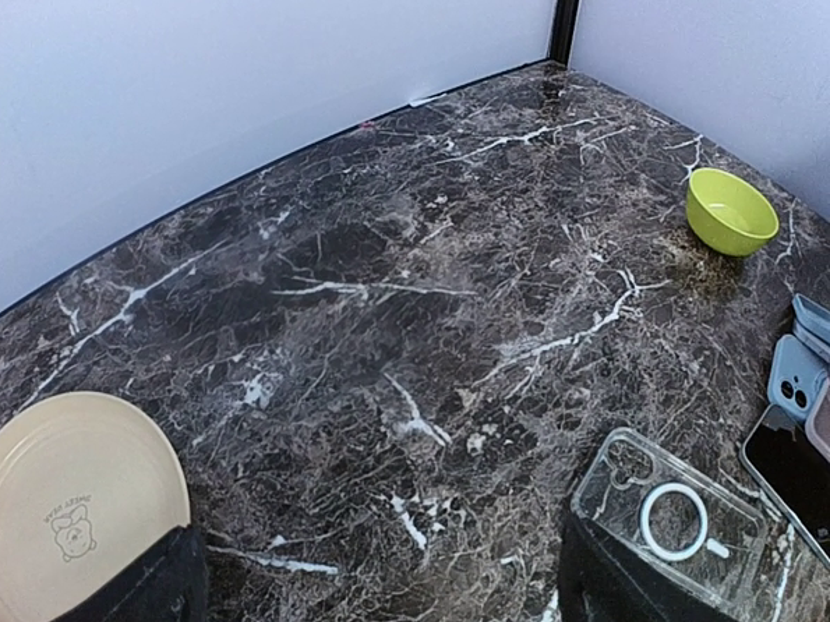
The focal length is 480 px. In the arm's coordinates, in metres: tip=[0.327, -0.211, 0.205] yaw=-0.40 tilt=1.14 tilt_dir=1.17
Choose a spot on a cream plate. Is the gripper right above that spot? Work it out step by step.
Cream plate: at (74, 487)
Going straight down, the gripper lands at: (386, 614)
Error right in the picture ≈ -0.222 m
Error up in the picture ≈ 0.065 m
Picture right, in the arm's axes = (cos(yaw), sin(yaw)) = (cos(-0.40), sin(-0.40)) = (0.921, -0.389)
Picture up, in the arm's axes = (-sin(yaw), cos(yaw)) = (0.389, 0.921)
Move = error right · picture right + error up · picture up = -0.222 · (0.921, -0.389) + 0.065 · (0.389, 0.921) = (-0.179, 0.146) m
Target = tip + move = (0.327, -0.211) + (-0.179, 0.146) = (0.148, -0.065) m
Distance to move = √((-0.179)² + 0.146²) = 0.231 m
Lined up (within 0.02 m)? 0.231 ≥ 0.02, so no
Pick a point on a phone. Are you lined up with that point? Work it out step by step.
Phone: at (769, 459)
Going straight down, the gripper lands at: (386, 614)
Error right in the picture ≈ 0.296 m
Error up in the picture ≈ 0.062 m
Picture right, in the arm's axes = (cos(yaw), sin(yaw)) = (cos(-0.40), sin(-0.40)) = (0.921, -0.389)
Picture up, in the arm's axes = (-sin(yaw), cos(yaw)) = (0.389, 0.921)
Move = error right · picture right + error up · picture up = 0.296 · (0.921, -0.389) + 0.062 · (0.389, 0.921) = (0.297, -0.058) m
Target = tip + move = (0.327, -0.211) + (0.297, -0.058) = (0.624, -0.269) m
Distance to move = √(0.297² + (-0.058)²) = 0.303 m
Lined up (within 0.02 m)? 0.303 ≥ 0.02, so no
